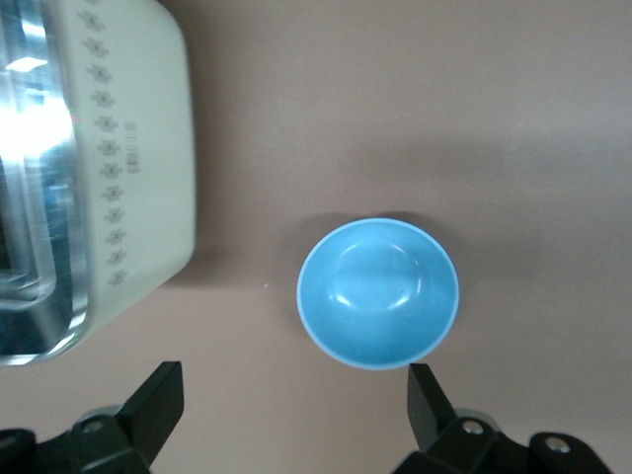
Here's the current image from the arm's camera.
| the surface at (282, 47) distance from viewpoint | 32.8 centimetres |
| the surface at (491, 59) depth value | 31.7 centimetres |
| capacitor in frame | No |
